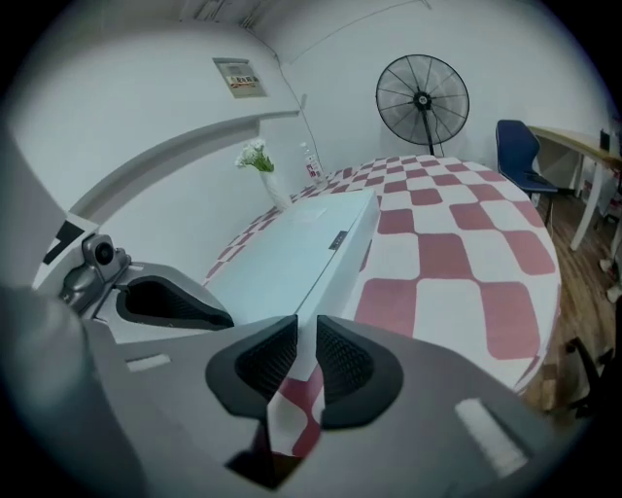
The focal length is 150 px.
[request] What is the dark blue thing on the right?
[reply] It is a chair.
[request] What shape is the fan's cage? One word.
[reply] Round
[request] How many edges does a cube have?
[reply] Twelve edges
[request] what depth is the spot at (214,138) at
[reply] It's 92 cm away.
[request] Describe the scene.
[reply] A gripper is held over a table with a red and white checkered cover, where a pale, flat box, a vase of white flowers and a bottle stand. Behind the table is a large black fan against a white wall. To the right are a blue chair and another table on a wood-look floor.
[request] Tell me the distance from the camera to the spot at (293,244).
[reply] 20 cm or so.
